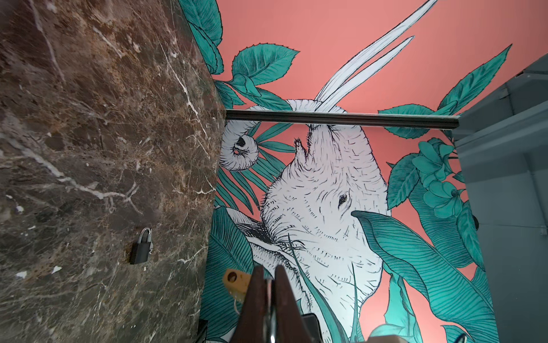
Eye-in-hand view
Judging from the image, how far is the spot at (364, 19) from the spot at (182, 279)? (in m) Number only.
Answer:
0.733
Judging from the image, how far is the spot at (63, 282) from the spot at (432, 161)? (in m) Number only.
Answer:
1.041
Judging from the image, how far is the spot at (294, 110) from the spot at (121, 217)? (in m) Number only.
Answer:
0.688
